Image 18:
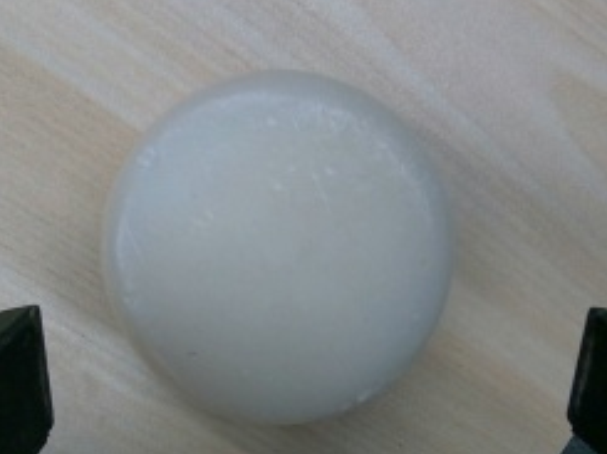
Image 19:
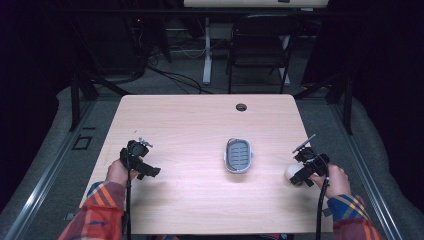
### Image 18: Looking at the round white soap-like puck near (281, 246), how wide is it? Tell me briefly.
64 mm

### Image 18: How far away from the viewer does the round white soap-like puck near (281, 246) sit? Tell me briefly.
94 mm from the camera.

